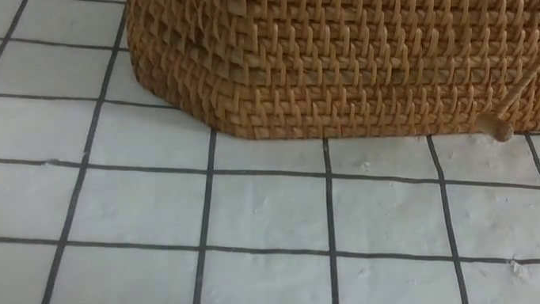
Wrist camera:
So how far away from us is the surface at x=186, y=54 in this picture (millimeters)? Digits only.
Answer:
289
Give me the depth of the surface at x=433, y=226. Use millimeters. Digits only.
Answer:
273
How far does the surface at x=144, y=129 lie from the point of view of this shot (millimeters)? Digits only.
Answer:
303
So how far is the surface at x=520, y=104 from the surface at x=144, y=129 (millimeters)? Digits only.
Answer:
162
